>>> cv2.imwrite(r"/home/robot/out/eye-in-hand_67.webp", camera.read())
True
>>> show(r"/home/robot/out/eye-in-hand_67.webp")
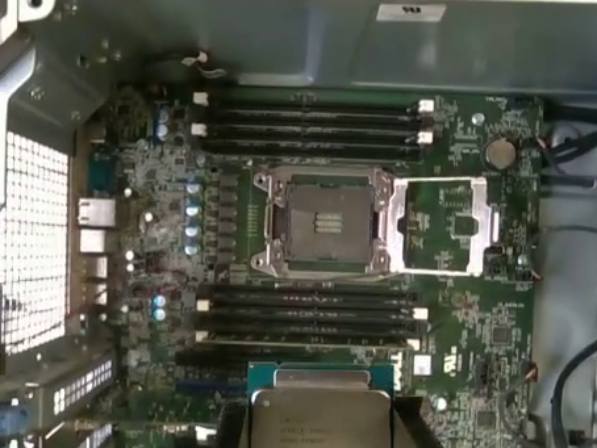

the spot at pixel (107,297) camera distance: 34cm
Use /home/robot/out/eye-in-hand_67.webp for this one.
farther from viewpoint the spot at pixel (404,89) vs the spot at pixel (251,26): The spot at pixel (404,89)
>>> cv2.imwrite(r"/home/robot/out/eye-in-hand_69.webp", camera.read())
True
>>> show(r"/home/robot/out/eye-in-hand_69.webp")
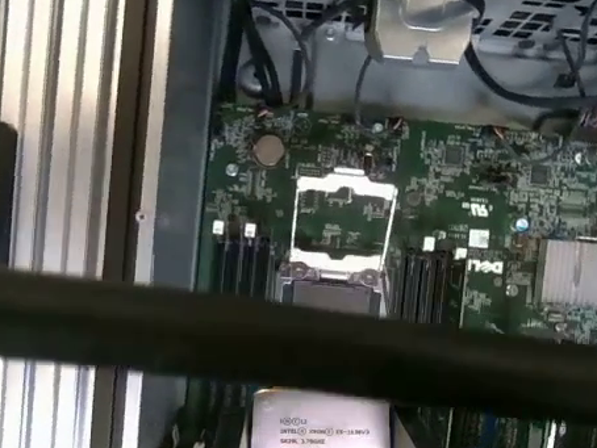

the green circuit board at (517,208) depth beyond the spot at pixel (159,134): 15cm
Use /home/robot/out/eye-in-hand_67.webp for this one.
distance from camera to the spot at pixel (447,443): 35cm
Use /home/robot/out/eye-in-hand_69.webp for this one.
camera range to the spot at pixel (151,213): 20cm
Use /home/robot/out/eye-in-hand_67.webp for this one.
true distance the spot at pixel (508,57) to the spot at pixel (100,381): 31cm
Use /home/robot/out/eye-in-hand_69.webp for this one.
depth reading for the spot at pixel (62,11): 38cm
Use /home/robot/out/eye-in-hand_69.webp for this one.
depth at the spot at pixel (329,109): 37cm
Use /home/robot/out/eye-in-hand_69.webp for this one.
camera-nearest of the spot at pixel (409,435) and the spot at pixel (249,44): The spot at pixel (409,435)
